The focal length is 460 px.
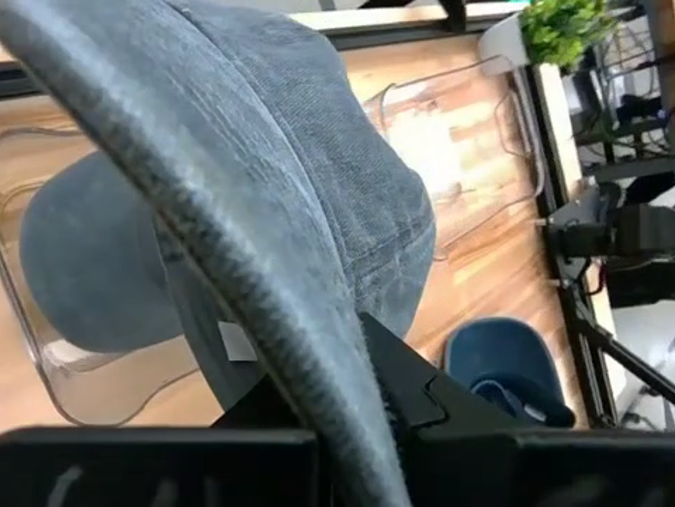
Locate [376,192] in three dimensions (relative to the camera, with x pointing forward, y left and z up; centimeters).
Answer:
(14.9, -1.2, 2.0)

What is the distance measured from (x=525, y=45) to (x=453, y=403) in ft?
2.284

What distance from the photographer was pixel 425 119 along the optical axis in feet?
2.008

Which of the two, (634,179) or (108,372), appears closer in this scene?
(108,372)

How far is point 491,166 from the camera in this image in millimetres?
709

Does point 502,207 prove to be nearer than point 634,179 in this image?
Yes

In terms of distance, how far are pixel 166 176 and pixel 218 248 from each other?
12mm

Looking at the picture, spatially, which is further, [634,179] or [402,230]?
[634,179]

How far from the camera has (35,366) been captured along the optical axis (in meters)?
0.309

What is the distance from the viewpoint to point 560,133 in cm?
82.9

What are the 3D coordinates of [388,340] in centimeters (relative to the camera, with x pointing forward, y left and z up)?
(8.9, -1.0, -1.7)

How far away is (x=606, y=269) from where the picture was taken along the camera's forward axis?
0.812 m

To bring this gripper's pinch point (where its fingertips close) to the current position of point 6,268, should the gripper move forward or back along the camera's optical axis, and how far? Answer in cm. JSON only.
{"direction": "forward", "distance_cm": 19.2}

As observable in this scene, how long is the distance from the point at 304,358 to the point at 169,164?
0.031 meters

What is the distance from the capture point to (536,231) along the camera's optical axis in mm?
783

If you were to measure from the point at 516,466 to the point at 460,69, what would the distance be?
2.334 feet

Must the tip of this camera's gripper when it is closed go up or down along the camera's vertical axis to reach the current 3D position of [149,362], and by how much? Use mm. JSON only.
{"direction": "down", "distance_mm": 69}

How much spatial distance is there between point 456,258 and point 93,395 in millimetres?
473

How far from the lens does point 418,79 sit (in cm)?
60.8

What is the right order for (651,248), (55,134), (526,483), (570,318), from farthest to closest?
1. (570,318)
2. (651,248)
3. (55,134)
4. (526,483)

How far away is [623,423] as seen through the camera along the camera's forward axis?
2.852 feet

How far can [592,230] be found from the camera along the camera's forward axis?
776mm

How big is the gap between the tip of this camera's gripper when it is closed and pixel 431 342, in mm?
504

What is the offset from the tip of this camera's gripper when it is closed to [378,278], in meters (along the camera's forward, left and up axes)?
(0.032, -0.010, 0.013)

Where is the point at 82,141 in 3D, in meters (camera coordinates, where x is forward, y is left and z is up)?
(0.338, 0.198, 0.087)

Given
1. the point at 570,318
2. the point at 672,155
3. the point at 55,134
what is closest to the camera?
the point at 55,134

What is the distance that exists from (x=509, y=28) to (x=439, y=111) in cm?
15.7
